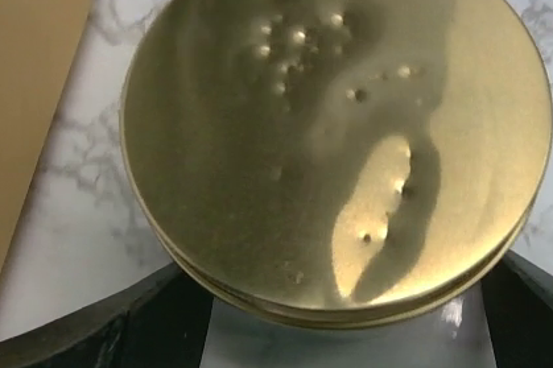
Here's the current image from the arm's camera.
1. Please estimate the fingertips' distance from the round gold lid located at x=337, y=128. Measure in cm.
6.4 cm
